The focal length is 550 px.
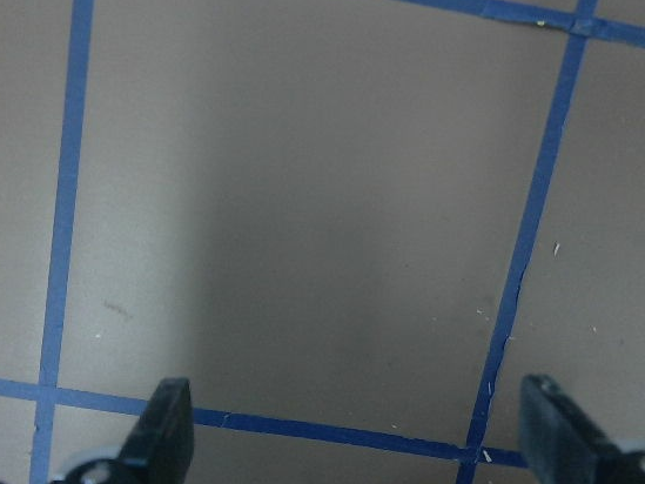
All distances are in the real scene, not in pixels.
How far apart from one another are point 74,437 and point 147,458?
22.9cm

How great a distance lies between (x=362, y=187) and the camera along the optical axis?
0.936 ft

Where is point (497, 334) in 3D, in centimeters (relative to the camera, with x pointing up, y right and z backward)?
(-5.1, 9.6, -30.2)

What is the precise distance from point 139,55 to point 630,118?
0.251 metres

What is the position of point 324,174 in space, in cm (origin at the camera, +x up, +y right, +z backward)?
(3.5, 0.1, -28.3)

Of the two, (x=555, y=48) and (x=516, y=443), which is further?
(x=516, y=443)

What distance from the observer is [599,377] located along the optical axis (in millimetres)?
309

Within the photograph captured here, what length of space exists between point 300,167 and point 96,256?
0.380 ft

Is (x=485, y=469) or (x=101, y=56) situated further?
(x=485, y=469)

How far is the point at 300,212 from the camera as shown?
0.286 metres

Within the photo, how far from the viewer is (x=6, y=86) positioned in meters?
0.269

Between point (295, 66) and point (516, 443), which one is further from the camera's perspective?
point (516, 443)

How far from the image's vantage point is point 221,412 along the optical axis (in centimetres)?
30.3

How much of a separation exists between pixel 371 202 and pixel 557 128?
102 mm

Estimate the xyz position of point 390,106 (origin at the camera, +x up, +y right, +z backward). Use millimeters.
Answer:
(69, 34, -279)

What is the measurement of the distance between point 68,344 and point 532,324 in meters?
0.252

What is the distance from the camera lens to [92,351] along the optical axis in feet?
0.963

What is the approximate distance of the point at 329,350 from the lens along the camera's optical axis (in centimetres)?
29.9

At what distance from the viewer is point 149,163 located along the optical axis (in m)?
0.278

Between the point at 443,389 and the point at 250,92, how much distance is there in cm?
19.1

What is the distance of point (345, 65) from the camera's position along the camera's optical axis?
0.275m
